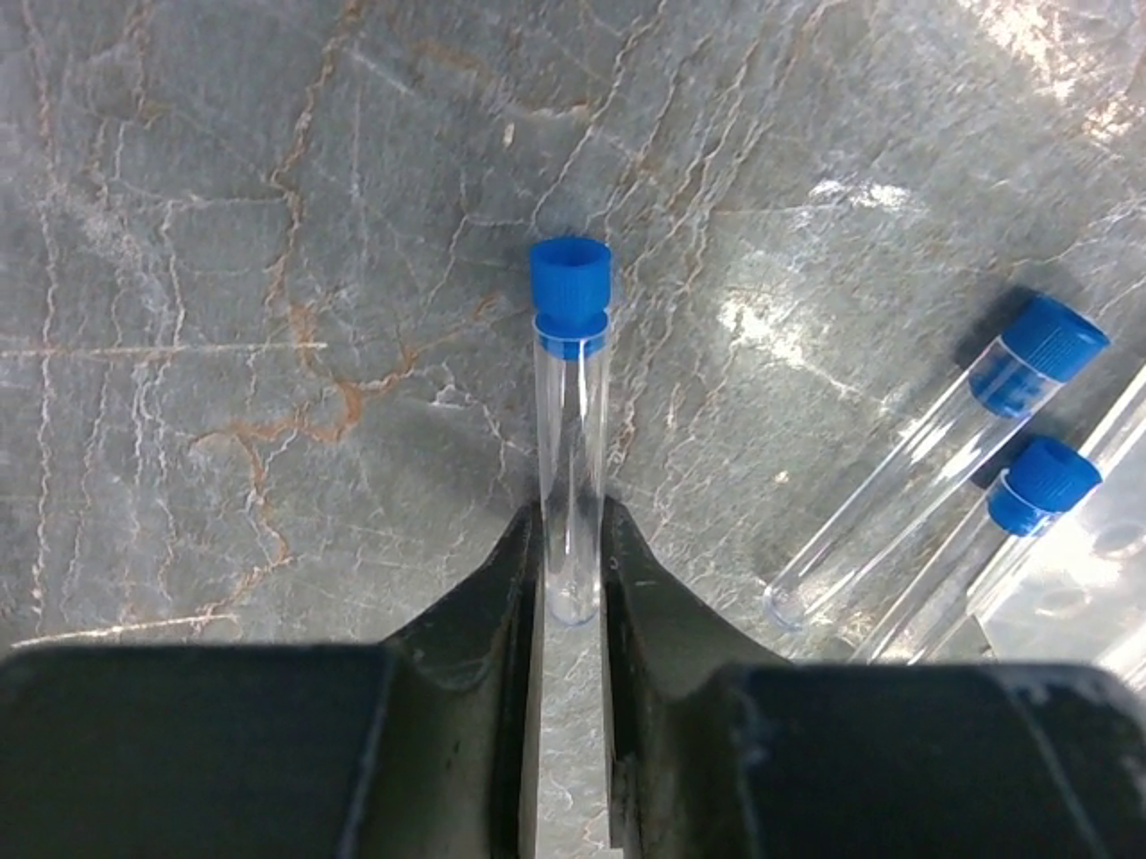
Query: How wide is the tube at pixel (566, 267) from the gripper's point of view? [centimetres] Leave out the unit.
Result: 1.3
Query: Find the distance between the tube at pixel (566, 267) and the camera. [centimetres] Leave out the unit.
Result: 10.7
